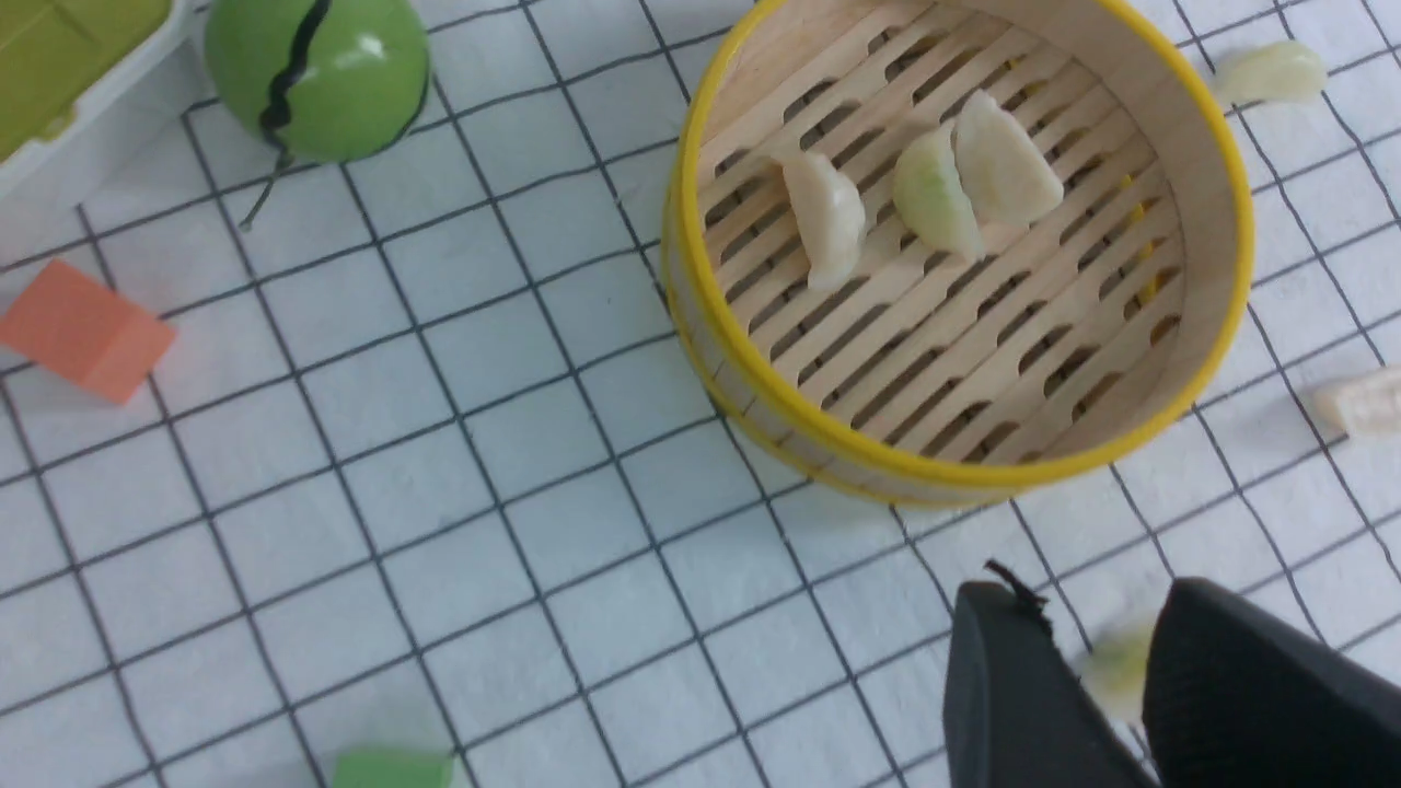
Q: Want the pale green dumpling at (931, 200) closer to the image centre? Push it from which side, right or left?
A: Right
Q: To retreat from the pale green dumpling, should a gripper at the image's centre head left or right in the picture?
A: Left
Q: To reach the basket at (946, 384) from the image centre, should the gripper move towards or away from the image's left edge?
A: Away from
